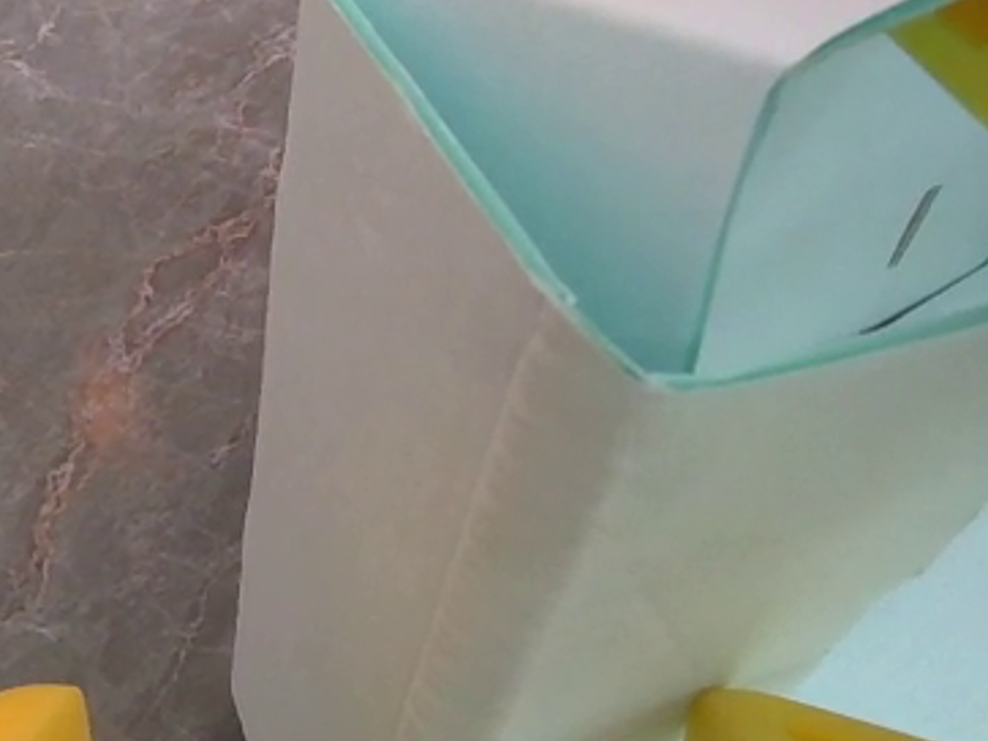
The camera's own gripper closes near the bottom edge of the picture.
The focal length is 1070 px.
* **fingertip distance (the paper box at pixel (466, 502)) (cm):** 3
